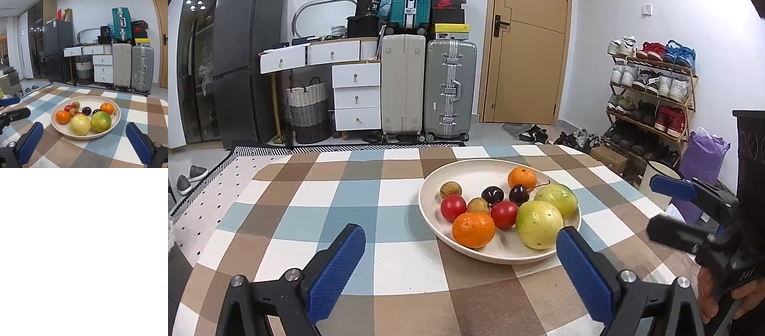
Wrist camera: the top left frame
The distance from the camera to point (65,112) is 27.7 centimetres.
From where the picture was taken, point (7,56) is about 287.7 centimetres away.
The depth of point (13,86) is 161.4 centimetres.
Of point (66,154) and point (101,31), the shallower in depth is point (66,154).
